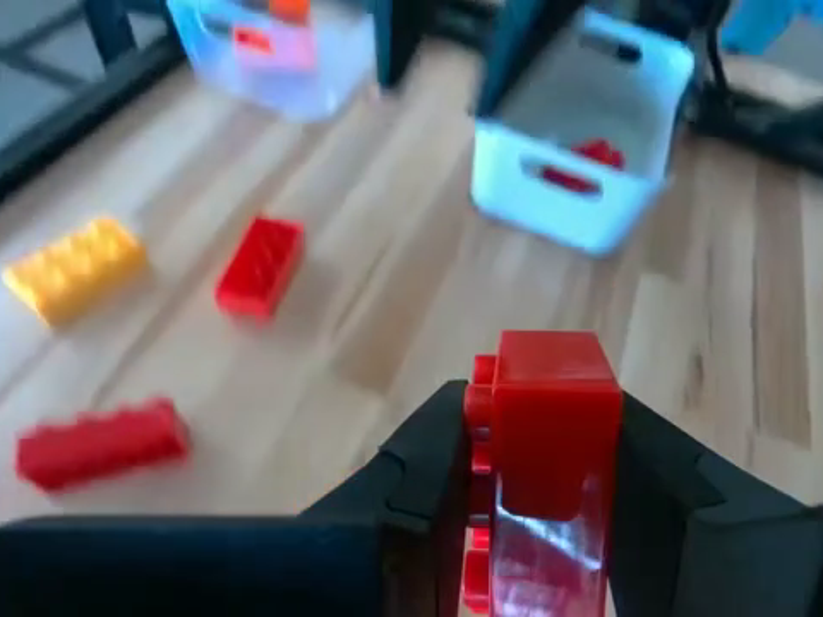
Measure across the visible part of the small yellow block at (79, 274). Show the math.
Physical size ≈ 4.0 cm
Edge pixels: (59, 240), (95, 300)
Size in the image = sqrt((95 - 59)^2 + (300 - 240)^2) = 70 px
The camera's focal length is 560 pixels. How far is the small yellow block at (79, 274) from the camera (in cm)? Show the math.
Distance = focal length * physical size / size in the image = 560 * 4.0 / 70 = 32.0 cm
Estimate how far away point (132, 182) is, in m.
0.378
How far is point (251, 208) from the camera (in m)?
0.384
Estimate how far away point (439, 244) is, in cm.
39.6
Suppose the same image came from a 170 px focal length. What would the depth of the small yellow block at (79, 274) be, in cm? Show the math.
Distance = focal length * physical size / size in the image = 170 * 4.0 / 70 = 9.7 cm
